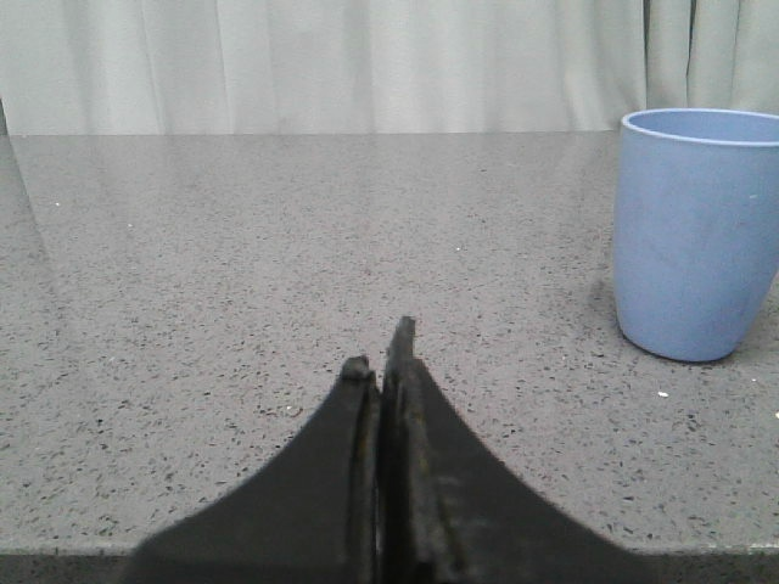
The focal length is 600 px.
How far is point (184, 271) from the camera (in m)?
0.382
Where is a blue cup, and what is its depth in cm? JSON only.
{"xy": [696, 209], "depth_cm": 24.4}
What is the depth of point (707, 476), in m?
0.214
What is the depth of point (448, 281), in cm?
36.3
